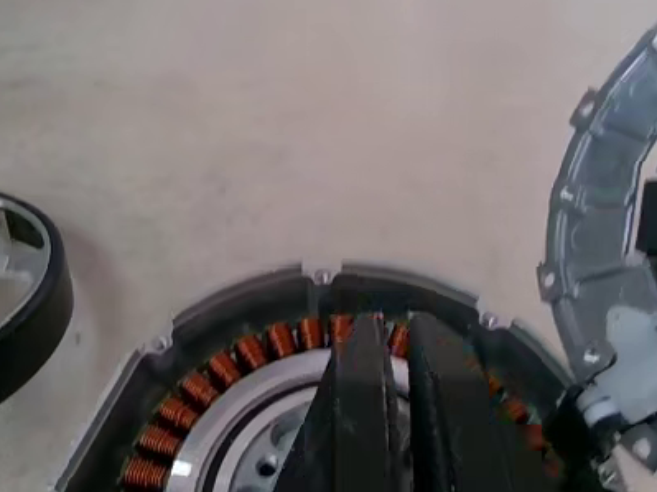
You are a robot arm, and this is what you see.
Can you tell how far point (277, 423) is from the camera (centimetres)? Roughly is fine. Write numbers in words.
Twelve centimetres.
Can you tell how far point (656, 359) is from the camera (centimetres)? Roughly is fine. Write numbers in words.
Ten centimetres.
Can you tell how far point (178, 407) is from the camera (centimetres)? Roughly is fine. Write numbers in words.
Twelve centimetres.
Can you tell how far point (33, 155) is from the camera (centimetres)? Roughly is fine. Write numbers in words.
Twenty centimetres.
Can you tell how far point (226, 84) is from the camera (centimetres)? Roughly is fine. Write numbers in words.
Twenty-three centimetres.
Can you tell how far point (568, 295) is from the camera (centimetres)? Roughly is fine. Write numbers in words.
Twelve centimetres.
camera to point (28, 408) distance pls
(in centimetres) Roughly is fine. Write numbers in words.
Fifteen centimetres.
